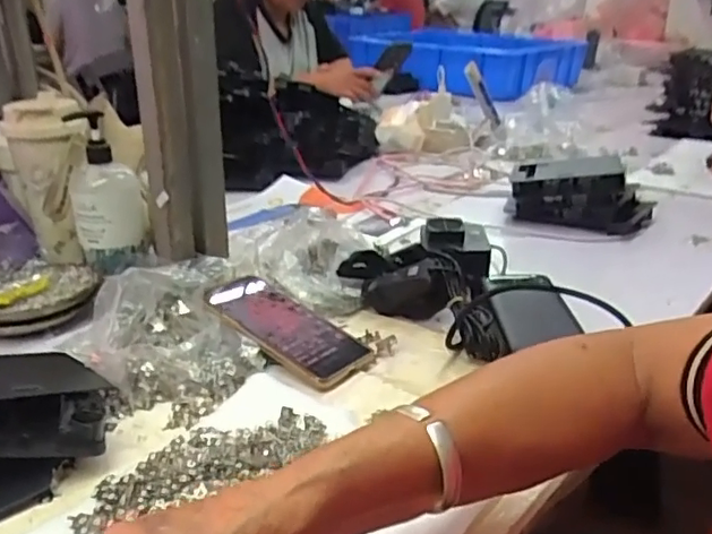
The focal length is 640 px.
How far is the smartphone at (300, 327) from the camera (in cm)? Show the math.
Edges: (217, 286), (352, 374)
Real size parallel to the image plane ≈ 14.7 cm
Apparent size = √((352 − 217)² + (374 − 286)²) = 161 px
Distance from the camera = focal length × real size / apparent size = 640 × 14.7 / 161 = 58.4 cm
